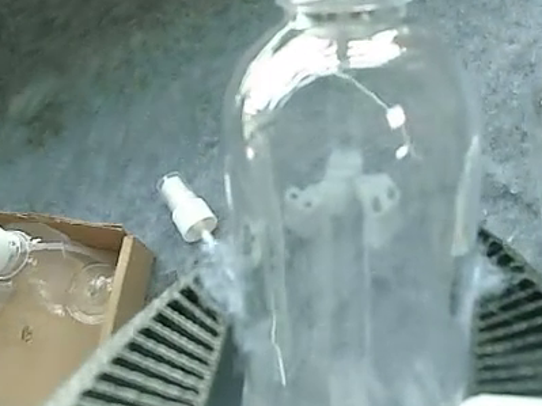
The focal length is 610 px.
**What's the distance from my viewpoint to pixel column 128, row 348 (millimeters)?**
101 mm

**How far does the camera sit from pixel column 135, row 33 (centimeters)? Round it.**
44 cm

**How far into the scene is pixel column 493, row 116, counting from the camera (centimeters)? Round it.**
37 cm

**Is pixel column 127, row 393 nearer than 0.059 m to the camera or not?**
No

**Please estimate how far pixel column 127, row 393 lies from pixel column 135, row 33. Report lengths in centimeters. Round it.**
39 cm

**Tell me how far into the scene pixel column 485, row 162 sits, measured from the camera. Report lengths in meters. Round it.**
0.37 m

